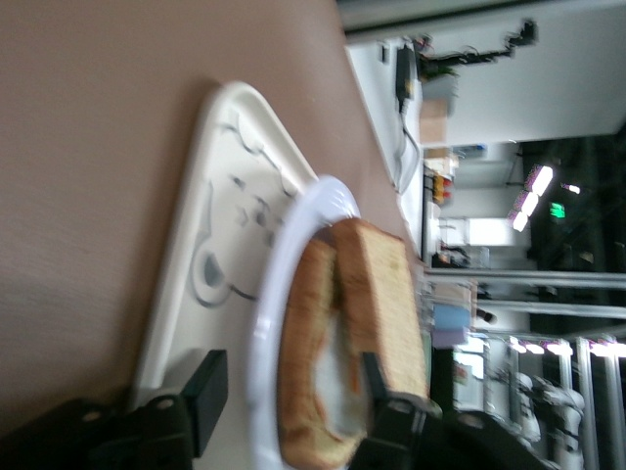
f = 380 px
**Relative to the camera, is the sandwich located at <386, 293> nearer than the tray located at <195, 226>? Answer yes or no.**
No

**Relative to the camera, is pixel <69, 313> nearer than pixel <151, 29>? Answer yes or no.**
Yes

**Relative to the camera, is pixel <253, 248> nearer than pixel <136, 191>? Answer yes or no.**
No

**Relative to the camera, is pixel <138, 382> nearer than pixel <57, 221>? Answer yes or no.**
No

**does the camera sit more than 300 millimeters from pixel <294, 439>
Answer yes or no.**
No

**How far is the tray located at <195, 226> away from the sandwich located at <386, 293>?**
The tray located at <195, 226> and the sandwich located at <386, 293> sit about 116 millimeters from each other.

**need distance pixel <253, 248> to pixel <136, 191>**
The estimated distance from pixel <136, 191> to pixel <253, 248> is 88 millimeters.

